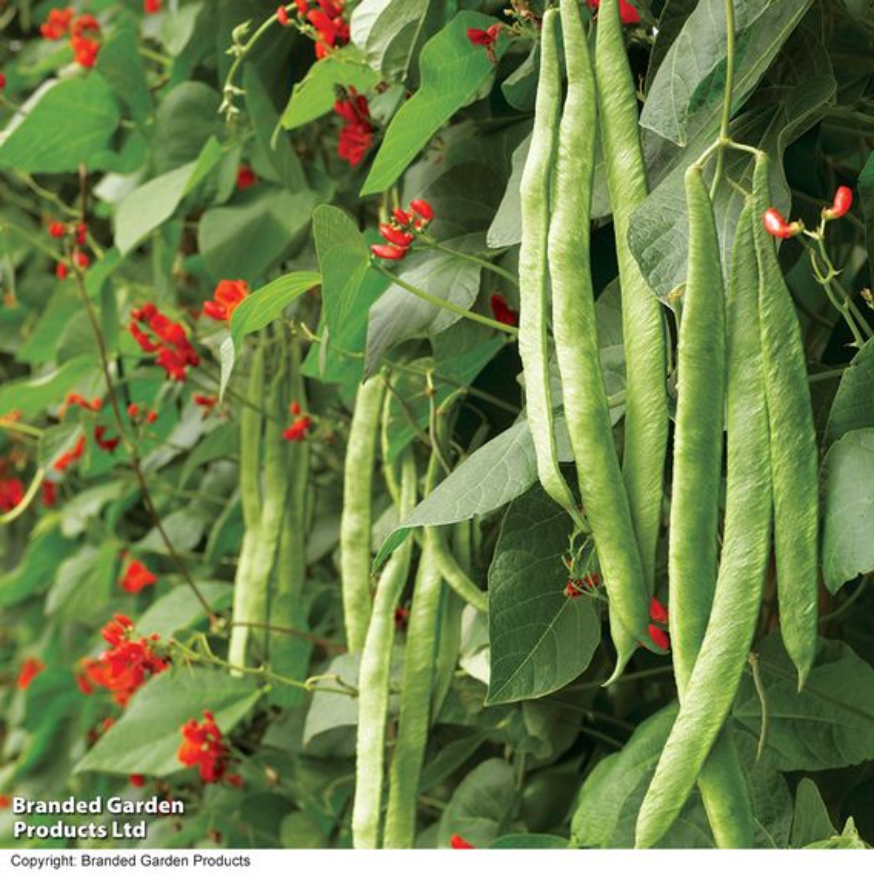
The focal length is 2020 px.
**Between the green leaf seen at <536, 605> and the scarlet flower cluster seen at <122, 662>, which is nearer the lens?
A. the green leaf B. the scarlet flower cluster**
A

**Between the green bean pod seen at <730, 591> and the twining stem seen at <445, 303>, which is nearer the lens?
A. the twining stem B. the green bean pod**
B

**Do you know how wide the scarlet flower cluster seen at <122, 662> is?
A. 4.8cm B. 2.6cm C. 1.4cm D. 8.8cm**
A

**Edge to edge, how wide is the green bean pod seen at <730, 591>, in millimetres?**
17mm

